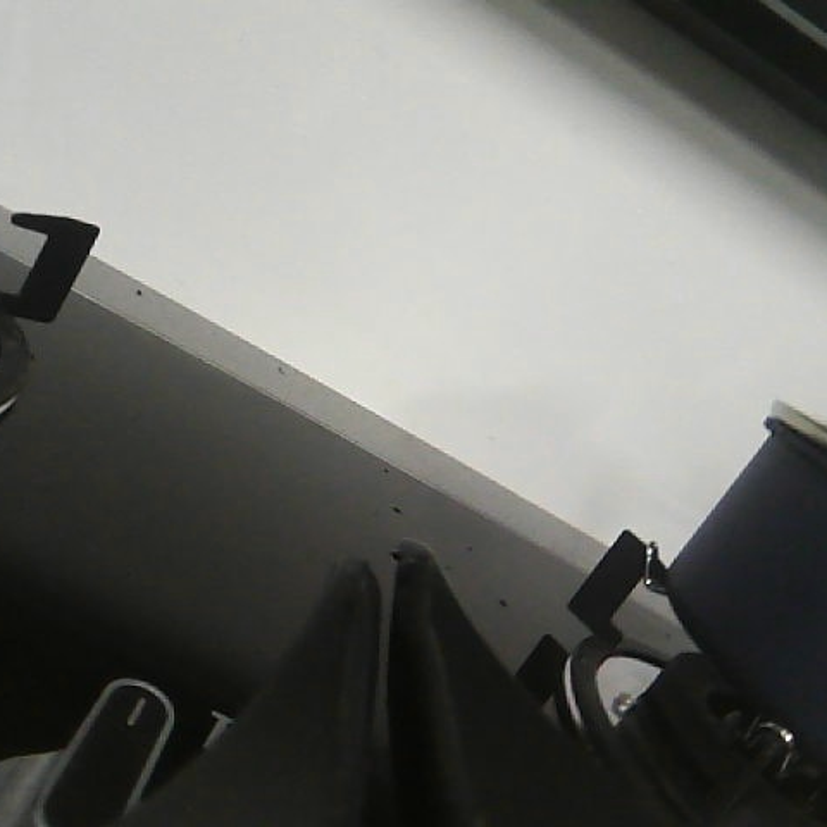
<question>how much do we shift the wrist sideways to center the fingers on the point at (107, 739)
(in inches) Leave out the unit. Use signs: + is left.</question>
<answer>1.6</answer>
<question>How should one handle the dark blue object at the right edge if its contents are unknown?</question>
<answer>It should be held securely and kept in its present orientation, in case its contents spill or shift.</answer>
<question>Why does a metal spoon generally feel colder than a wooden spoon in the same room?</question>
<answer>Metal conducts heat away from the skin more rapidly than wood does, even when both are at the same temperature.</answer>
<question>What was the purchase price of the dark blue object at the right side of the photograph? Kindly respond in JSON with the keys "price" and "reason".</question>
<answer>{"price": null, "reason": "The price cannot be determined from the photograph."}</answer>
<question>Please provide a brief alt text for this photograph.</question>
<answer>Gripper before a pale surface and dark hooks</answer>
